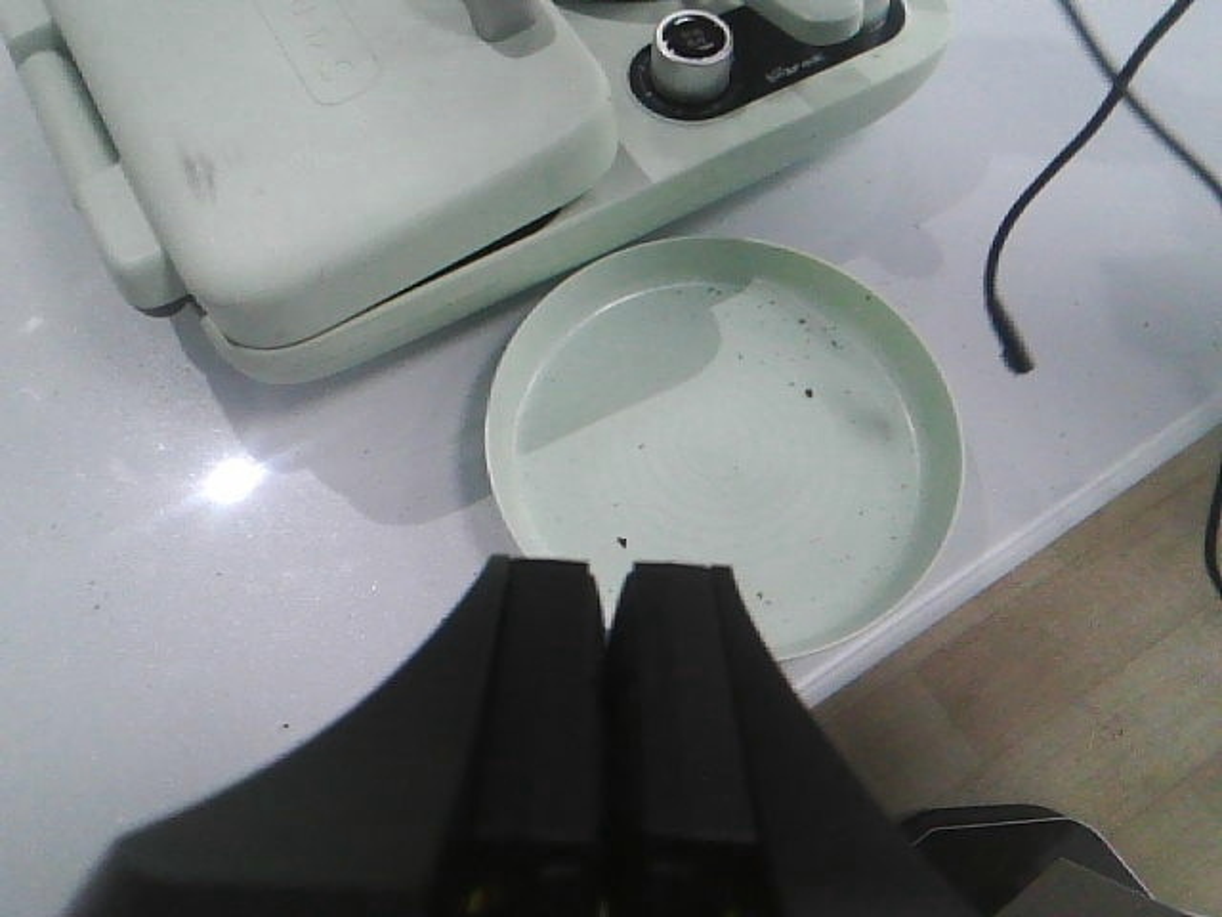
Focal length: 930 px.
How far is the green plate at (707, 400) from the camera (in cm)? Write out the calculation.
Physical span ≈ 18.4 cm
Edges: (499, 370), (957, 503)
Span in the image = √((957 - 499)² + (503 - 370)²) = 477 px
Depth = focal length × physical span / span in the image = 930 × 18.4 / 477 = 35.9 cm
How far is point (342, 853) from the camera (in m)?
0.06
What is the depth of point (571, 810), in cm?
7.4
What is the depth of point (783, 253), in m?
0.40
